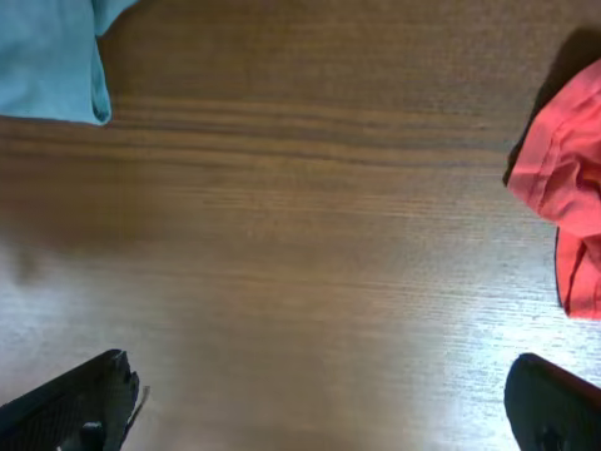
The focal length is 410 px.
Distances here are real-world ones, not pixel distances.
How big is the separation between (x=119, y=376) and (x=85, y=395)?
0.044 feet

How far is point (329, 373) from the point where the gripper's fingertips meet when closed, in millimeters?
177

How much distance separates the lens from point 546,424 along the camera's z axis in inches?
3.07

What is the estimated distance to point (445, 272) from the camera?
8.98 inches

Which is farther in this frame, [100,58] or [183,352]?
[183,352]

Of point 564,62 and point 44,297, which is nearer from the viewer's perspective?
point 564,62

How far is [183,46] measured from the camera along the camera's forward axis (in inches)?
8.57

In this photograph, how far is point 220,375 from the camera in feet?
0.899

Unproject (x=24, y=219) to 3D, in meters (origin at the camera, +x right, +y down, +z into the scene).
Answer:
(-0.175, -0.004, 0.264)

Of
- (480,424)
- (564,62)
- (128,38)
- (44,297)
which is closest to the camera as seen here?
(564,62)

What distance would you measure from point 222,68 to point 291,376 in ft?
0.628

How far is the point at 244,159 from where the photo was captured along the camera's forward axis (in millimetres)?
229

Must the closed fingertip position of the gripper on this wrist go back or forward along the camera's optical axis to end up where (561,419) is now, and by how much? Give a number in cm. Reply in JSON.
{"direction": "back", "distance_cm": 2.2}

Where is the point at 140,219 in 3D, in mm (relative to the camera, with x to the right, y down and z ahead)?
(-96, -3, 250)

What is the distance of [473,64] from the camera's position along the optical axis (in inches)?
7.72

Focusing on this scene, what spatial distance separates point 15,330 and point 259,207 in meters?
0.202

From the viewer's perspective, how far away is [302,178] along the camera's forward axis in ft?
0.743

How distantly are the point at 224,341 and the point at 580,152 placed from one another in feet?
0.751

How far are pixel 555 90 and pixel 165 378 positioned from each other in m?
0.291

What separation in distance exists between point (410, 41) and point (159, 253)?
18.7cm

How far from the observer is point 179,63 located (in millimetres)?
220

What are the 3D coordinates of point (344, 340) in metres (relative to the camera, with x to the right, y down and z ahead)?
(0.028, 0.071, 0.251)

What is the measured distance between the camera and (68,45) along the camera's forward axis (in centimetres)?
20.9

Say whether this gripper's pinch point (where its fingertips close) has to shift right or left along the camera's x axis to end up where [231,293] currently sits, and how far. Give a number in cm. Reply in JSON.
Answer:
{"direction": "left", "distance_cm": 4.7}

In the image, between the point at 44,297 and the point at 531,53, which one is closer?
the point at 531,53

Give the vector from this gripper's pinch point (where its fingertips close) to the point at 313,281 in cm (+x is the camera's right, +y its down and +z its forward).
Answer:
(0.4, -0.1, 14.8)

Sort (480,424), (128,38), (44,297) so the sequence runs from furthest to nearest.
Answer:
(44,297), (480,424), (128,38)
